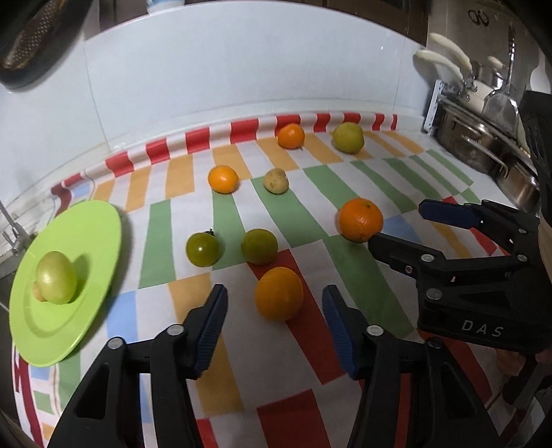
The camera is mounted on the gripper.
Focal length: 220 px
- Which is farther from the spot the photo was taken from, pixel 239,266 or pixel 197,369? Reply in plain English.
- Comparing how far pixel 239,266 and pixel 197,369 are from the camera, the farther is pixel 239,266.
- From this vantage point, how far off is pixel 353,103? Give it in centimetres. Reply in plain English.
- The depth of pixel 353,103 is 37.0 centimeters.
- Pixel 251,113 or pixel 105,242: which one is nearer the camera? Reply in plain English.
- Of pixel 251,113 and pixel 105,242, the shallower in depth is pixel 105,242.
- Depth of pixel 227,87 from the viewer? Give it in centimetres. Reply in plain English.
- From where the picture was taken, pixel 227,87 is about 28.2 centimeters away.
- Along the viewing direction, how far away is pixel 308,137? Give it in centimetres. Reply in plain English.
- Pixel 308,137 is at a depth of 35.1 centimeters.
